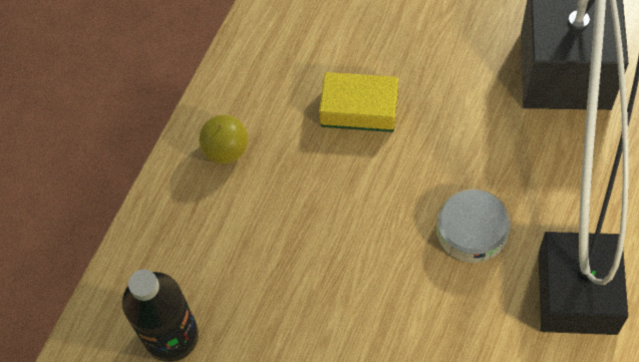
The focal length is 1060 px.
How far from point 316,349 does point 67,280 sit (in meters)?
1.180

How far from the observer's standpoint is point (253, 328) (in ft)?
4.093

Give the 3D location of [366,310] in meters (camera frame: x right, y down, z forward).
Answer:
(0.055, 0.152, 1.250)

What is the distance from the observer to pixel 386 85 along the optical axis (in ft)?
4.419

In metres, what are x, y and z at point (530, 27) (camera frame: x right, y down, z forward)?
(0.257, -0.187, 1.309)

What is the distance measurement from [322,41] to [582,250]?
18.50 inches

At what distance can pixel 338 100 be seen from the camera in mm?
1341

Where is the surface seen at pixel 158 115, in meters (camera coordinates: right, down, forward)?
(-0.372, -0.151, 2.458)

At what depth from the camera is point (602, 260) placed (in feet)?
3.920

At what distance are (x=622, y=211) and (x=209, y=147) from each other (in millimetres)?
499

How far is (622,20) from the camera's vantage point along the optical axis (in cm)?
128.6

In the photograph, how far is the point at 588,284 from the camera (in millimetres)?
1183

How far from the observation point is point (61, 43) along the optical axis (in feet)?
8.426

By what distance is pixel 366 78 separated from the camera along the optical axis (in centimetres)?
135.3

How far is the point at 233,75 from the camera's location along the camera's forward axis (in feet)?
4.631

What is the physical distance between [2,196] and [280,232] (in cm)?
127.1

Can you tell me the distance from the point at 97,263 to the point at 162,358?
0.511 feet
